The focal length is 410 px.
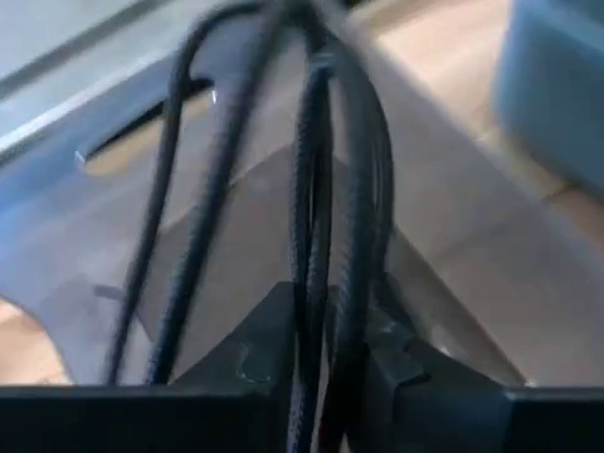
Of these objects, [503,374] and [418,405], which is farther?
[503,374]

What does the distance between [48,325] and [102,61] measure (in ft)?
4.937

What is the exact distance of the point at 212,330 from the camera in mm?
190

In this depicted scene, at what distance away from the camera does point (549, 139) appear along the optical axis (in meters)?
0.174

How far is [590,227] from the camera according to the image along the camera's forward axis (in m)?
0.181

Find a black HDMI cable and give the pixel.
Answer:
(306, 189)

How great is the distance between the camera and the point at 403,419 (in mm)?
58

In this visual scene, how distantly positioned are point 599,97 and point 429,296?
0.093 meters

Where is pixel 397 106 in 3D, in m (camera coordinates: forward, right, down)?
(0.208, 0.047, -0.060)

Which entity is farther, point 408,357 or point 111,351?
point 111,351

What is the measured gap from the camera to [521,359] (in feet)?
0.559

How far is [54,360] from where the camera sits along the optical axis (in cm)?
19.7

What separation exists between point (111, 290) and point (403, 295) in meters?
0.144

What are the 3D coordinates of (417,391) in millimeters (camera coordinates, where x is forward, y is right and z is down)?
(57, 16, 23)

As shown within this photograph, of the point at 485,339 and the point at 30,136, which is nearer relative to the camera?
the point at 485,339

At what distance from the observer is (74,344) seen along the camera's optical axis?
0.197 meters

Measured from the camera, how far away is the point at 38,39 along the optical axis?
4.927 ft

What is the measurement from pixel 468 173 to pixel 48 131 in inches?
8.99

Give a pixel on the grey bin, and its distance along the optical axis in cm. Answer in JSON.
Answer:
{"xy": [243, 264], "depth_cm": 19.7}
